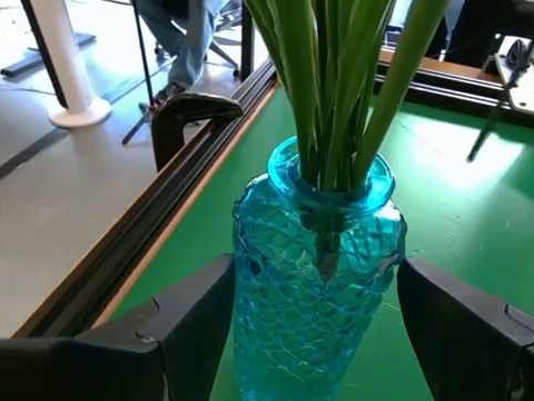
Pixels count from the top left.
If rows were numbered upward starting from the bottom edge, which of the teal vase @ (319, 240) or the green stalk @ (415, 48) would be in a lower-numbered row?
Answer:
the teal vase
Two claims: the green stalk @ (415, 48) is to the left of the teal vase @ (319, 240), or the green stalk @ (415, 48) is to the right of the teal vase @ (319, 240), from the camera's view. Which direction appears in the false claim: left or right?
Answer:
left
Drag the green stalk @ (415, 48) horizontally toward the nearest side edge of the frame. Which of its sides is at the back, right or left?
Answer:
left
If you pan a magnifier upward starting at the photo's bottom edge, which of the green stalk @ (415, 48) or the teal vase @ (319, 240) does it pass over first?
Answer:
the teal vase
